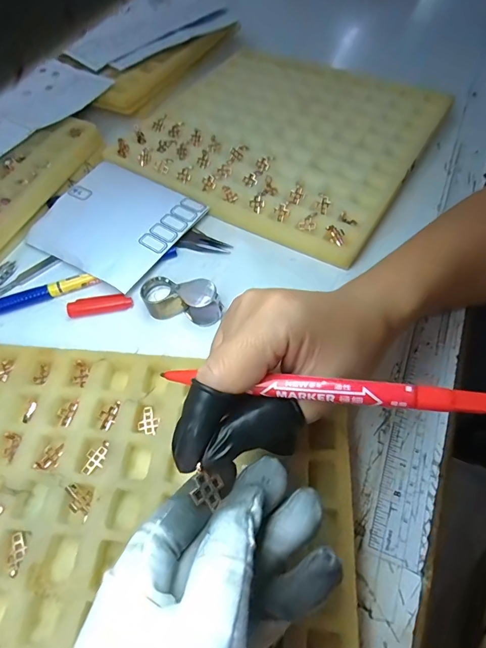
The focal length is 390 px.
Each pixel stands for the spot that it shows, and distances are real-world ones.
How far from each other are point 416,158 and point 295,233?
0.501ft

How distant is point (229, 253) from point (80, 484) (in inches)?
7.78

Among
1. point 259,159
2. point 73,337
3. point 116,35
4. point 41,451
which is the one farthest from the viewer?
point 116,35

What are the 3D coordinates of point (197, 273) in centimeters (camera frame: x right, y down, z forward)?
(-3.7, -4.0, 31.6)

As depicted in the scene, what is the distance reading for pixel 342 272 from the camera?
311mm

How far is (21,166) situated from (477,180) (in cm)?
41.2

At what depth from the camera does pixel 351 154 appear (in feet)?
1.208

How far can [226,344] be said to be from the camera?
160 mm

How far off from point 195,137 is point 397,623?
1.319 ft

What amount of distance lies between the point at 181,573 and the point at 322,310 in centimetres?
11.8

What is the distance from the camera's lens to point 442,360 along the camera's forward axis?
26.6 cm

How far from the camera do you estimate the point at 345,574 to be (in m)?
0.185

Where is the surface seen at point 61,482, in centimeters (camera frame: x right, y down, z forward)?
(-9.8, 8.6, 21.3)

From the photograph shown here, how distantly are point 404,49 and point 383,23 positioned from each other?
75 millimetres

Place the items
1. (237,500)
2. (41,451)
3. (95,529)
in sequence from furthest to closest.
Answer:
(41,451)
(95,529)
(237,500)

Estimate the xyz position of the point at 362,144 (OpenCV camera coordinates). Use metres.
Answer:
(0.115, -0.173, 0.380)

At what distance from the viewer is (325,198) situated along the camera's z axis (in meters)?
0.331

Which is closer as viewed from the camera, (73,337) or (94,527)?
(94,527)

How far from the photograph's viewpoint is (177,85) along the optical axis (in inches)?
17.03

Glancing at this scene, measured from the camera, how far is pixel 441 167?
14.76 inches

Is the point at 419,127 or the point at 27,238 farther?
the point at 419,127

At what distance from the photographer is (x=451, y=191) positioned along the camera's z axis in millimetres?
363

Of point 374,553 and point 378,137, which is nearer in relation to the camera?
point 374,553
